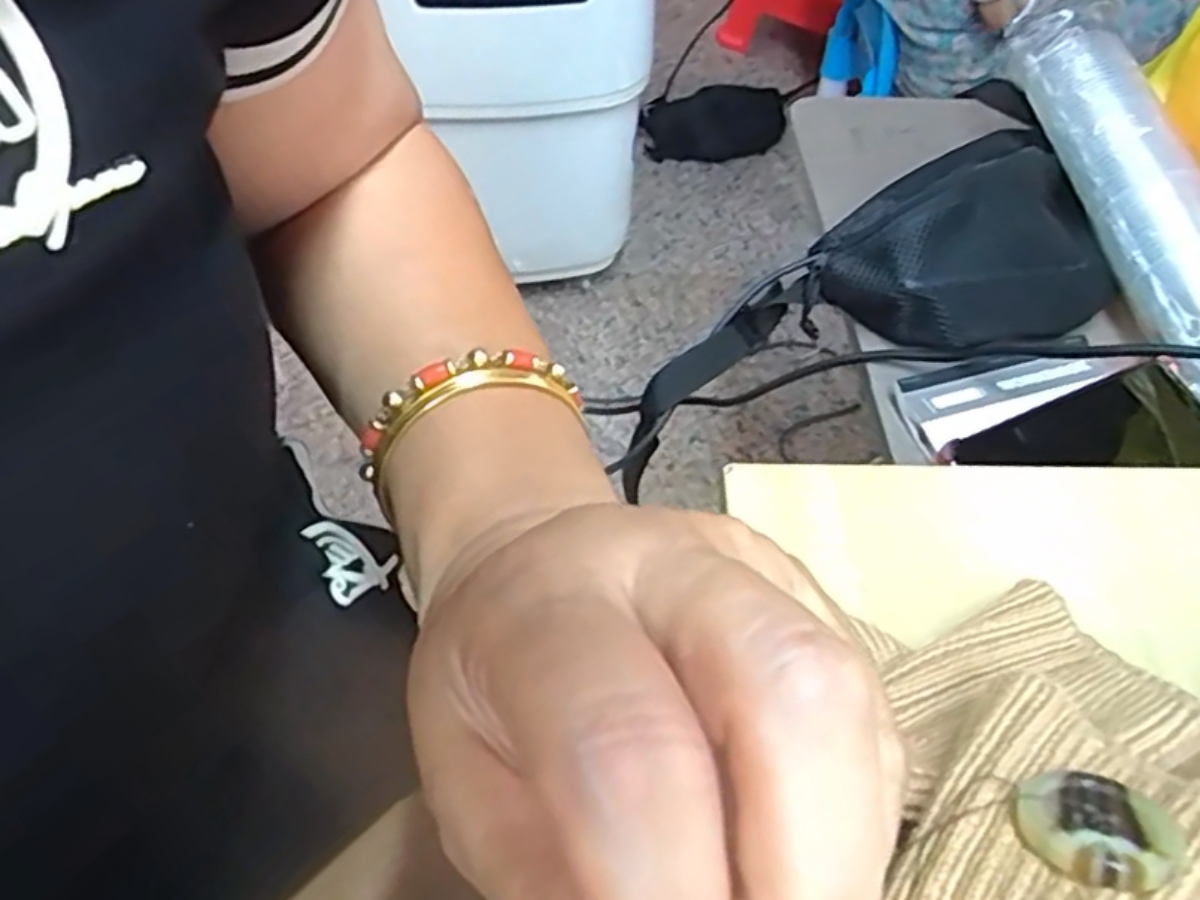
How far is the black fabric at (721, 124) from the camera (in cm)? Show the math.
Edge pixels: (639, 124), (786, 124)
Real size ≈ 25.8 cm
Size in pixels = 786 − 639 = 147 px
Focal length ≈ 930 px
Distance from the camera = focal length × real size ÷ size in pixels = 930 × 25.8 ÷ 147 = 163.2 cm
